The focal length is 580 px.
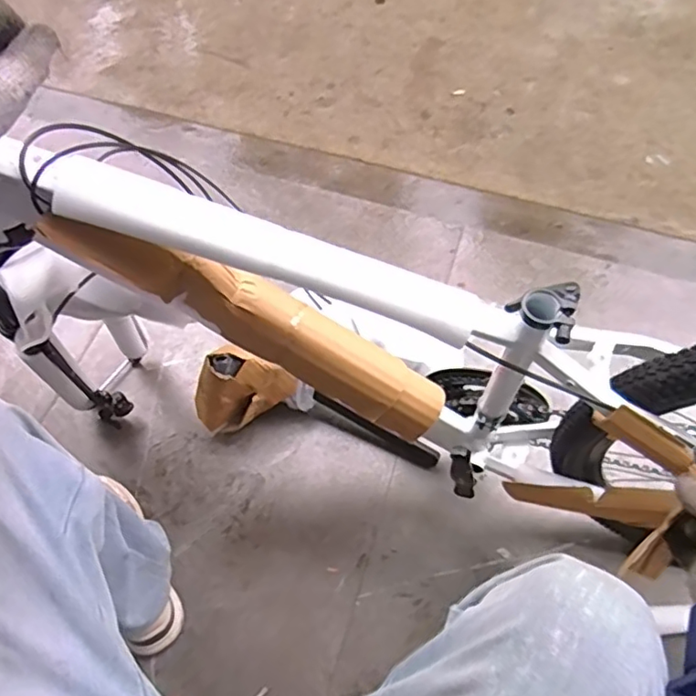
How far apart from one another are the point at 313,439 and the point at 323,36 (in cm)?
149.7

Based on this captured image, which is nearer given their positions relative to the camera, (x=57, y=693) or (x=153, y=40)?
(x=57, y=693)

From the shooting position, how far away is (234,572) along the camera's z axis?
885 millimetres

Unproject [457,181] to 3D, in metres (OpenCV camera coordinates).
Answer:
(0.306, -0.467, 1.628)

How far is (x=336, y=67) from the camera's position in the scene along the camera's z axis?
183.3 centimetres

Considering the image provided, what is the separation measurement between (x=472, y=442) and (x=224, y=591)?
43.7cm

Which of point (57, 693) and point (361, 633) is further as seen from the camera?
point (361, 633)

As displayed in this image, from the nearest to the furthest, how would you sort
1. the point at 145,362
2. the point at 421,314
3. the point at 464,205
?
1. the point at 421,314
2. the point at 145,362
3. the point at 464,205

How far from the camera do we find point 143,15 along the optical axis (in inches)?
82.97

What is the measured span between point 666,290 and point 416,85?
1.00m

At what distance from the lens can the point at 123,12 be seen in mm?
2111

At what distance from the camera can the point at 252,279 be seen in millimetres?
626

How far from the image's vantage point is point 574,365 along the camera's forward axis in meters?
0.53

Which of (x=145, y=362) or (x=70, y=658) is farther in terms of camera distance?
(x=145, y=362)

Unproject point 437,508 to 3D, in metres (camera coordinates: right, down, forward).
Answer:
(0.144, 0.257, 0.932)

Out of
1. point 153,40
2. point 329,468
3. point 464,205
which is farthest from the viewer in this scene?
point 153,40

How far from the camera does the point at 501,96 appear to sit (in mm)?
1760

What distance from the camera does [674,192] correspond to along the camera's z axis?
1577 mm

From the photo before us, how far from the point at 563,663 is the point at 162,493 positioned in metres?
0.71

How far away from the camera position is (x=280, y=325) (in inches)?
24.73

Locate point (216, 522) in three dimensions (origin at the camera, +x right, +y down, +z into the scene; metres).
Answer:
(-0.209, 0.275, 0.917)

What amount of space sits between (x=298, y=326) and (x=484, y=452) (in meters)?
0.32

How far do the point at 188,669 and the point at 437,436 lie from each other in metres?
0.48
